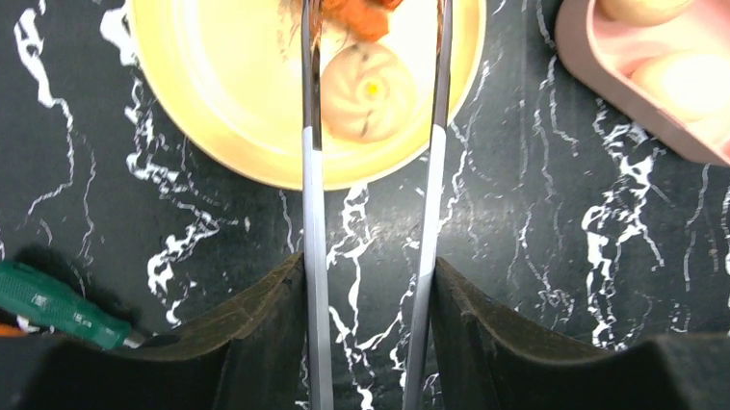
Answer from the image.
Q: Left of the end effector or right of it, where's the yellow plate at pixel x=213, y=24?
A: left
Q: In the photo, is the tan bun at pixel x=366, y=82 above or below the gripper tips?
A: Above
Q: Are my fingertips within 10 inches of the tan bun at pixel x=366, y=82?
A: Yes
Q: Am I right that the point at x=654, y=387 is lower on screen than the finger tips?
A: Yes
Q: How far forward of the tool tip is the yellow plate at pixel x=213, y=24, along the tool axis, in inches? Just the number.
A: 6.2
